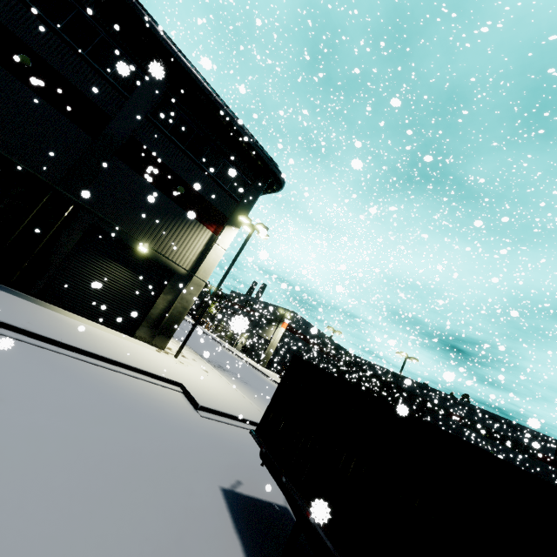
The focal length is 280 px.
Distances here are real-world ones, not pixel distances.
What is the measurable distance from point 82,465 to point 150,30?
17848 mm

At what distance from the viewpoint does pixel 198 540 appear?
488 centimetres

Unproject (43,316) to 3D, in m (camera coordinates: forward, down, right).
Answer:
(11.14, 1.51, -9.42)

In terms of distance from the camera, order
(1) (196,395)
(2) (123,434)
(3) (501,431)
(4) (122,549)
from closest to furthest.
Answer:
(4) (122,549), (2) (123,434), (1) (196,395), (3) (501,431)

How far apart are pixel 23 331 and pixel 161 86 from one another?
541 inches

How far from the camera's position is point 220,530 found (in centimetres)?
538

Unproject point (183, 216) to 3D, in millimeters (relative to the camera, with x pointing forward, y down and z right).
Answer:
(16969, -3791, -5806)

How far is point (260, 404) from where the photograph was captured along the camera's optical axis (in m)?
18.6

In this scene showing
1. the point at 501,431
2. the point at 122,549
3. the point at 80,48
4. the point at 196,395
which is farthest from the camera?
the point at 501,431

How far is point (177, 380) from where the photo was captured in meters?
12.5

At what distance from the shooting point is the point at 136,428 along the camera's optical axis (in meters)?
7.31

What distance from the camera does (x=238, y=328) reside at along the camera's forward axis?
2.02m

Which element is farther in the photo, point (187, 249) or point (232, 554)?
point (187, 249)

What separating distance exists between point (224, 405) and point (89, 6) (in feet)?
64.2

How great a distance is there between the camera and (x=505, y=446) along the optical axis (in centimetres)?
3988

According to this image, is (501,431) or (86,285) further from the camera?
(501,431)

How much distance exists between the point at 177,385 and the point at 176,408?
2439 millimetres

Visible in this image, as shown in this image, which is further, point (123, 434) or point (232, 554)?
point (123, 434)

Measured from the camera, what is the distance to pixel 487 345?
33.6 feet

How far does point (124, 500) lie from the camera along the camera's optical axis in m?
4.82

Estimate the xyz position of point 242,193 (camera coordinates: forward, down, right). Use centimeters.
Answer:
(1938, -590, -251)

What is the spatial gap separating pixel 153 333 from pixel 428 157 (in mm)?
16423

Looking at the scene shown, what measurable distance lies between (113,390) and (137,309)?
8.37m
